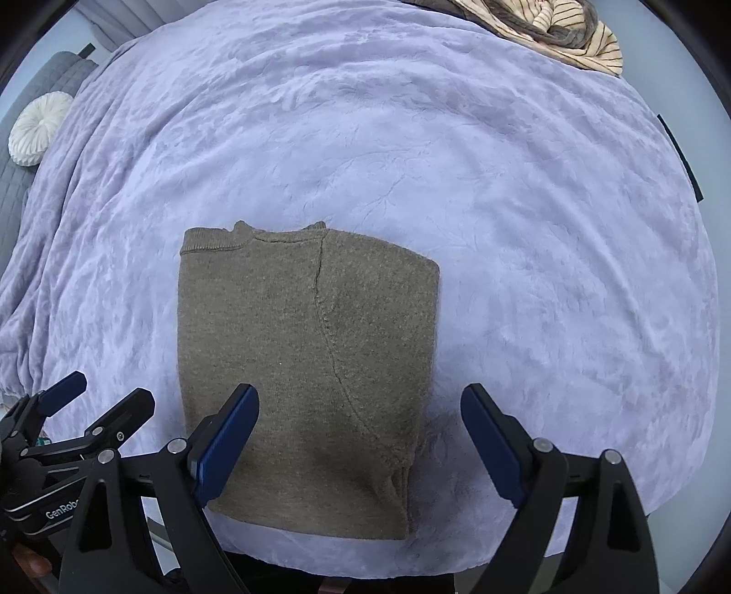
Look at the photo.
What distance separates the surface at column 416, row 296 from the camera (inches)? 9.1 inches
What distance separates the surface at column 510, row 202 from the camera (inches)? 9.1 inches
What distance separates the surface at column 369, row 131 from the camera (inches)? 10.4 inches
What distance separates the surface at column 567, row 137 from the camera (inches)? 8.6 inches
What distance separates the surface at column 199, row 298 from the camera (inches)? 10.6 inches
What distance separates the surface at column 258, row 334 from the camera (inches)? 9.8 inches
